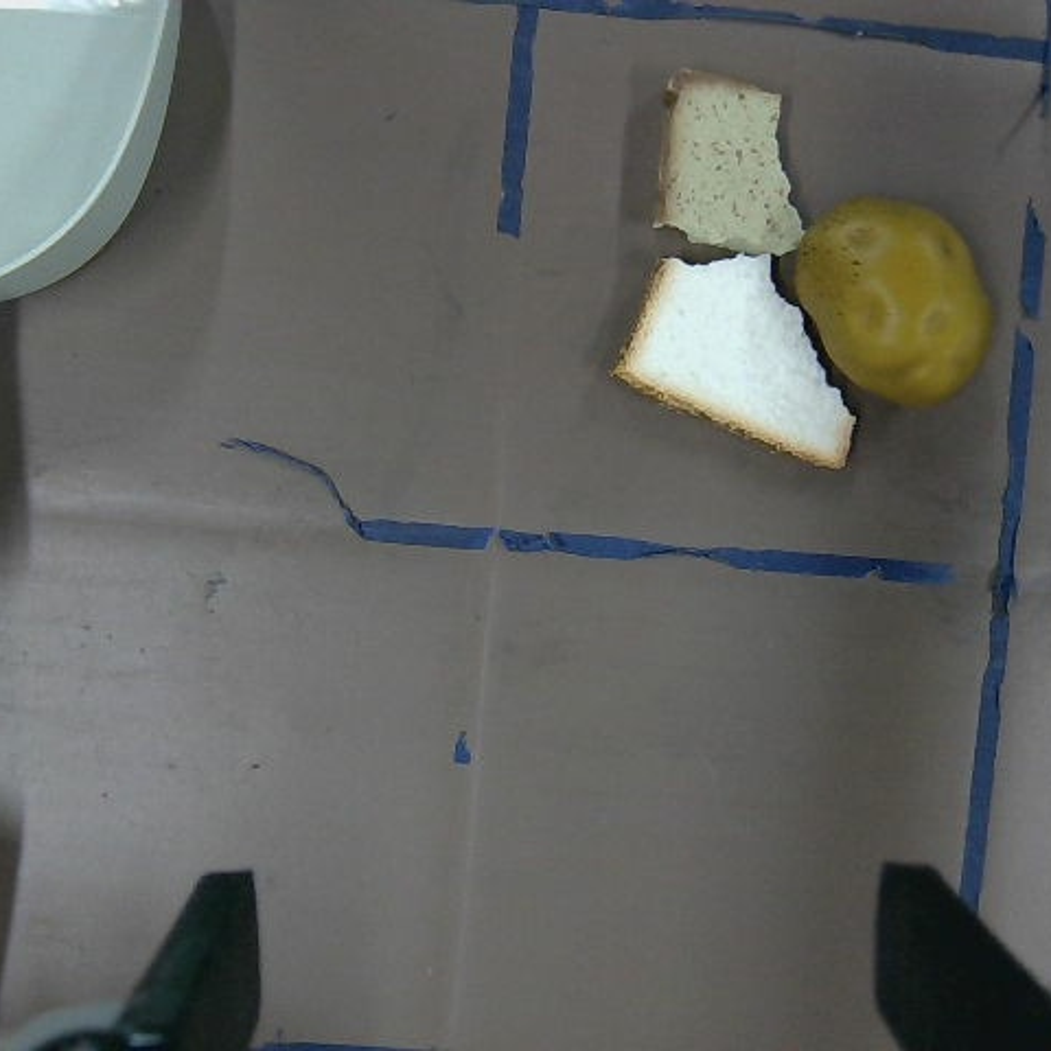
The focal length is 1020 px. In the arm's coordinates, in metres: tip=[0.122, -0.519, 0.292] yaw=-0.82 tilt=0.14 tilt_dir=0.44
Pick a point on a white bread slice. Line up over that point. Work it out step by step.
White bread slice: at (719, 349)
Where the gripper would land: (489, 671)
Gap right in the image ≈ 0.101 m
Gap up in the image ≈ 0.139 m
Image right, in the arm's axes = (cos(yaw), sin(yaw)) = (cos(-0.82), sin(-0.82)) = (0.682, -0.731)
Image up, in the arm's axes = (-sin(yaw), cos(yaw)) = (0.731, 0.682)
Move = gap right × image right + gap up × image up = 0.101 × (0.682, -0.731) + 0.139 × (0.731, 0.682) = (0.170, 0.021) m
New position = tip + move = (0.122, -0.519) + (0.170, 0.021) = (0.292, -0.498) m
Length of the move = √(0.170² + 0.021²) = 0.171 m
Lined up before moving (within 0.02 m)? 0.171 ≥ 0.02, so no
